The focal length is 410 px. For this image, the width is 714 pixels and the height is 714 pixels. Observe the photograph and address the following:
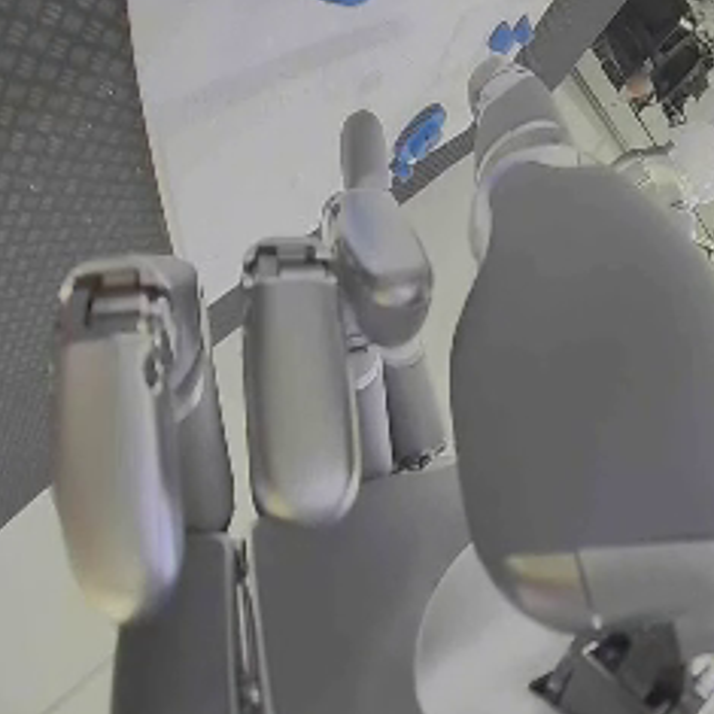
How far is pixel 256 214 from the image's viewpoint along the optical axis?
0.967 feet

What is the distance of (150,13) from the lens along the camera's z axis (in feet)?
0.375

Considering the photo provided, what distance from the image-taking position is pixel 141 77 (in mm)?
135

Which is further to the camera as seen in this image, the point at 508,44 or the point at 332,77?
the point at 508,44

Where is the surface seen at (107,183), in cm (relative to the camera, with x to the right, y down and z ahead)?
(-12.3, -5.8, 17.5)

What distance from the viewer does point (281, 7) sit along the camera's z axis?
5.82 inches

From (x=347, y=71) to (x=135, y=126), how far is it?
12.6cm

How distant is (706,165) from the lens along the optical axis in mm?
247

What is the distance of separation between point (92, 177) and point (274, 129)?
4.13 inches

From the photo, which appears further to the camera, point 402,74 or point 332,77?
point 402,74

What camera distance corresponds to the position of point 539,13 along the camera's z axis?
309 millimetres

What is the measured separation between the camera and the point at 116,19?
112 mm

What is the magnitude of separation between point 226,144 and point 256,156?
0.031 metres

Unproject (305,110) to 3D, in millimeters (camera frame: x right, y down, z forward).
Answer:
(-35, -116, 227)

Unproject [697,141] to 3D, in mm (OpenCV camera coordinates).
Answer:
(296, -138, 246)

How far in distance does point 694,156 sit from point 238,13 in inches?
14.47

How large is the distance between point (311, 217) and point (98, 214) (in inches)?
8.37

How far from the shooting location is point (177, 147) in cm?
18.3

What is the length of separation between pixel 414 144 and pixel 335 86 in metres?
0.155

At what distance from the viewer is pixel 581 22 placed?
44.0cm

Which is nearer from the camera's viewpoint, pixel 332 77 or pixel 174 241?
pixel 332 77
